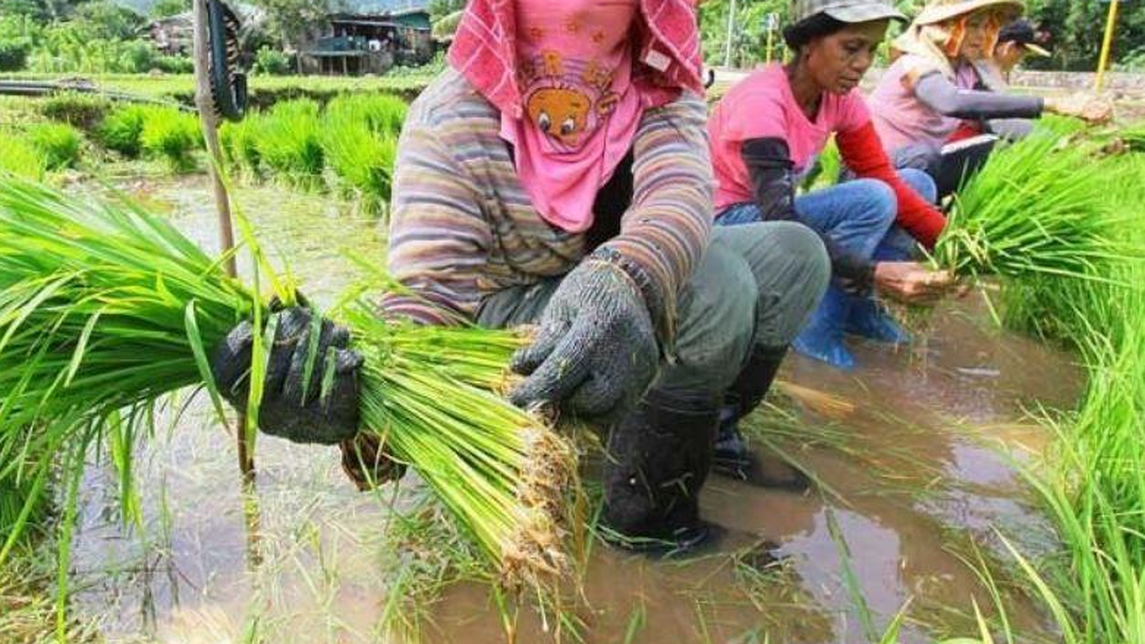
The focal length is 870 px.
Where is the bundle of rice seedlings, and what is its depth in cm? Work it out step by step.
Pixel: (1032, 216)
Endpoints: (940, 236), (1104, 200)
Size in pixels = √((1104 − 940)² + (236 − 200)²) = 168 px
Physical size ≈ 33.3 cm
Distance = focal length × physical size ÷ size in pixels = 870 × 33.3 ÷ 168 = 172.4 cm
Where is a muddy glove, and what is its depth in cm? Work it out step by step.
Pixel: (590, 344)
Endpoints: (559, 407), (625, 272)
Size in pixels = √((625 − 559)² + (407 − 272)²) = 150 px
Physical size ≈ 15.5 cm
Distance = focal length × physical size ÷ size in pixels = 870 × 15.5 ÷ 150 = 89.9 cm
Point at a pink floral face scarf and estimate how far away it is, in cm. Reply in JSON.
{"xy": [575, 59], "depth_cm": 114.7}
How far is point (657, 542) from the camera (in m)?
1.23
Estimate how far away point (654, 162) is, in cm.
112.3
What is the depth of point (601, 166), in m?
1.16
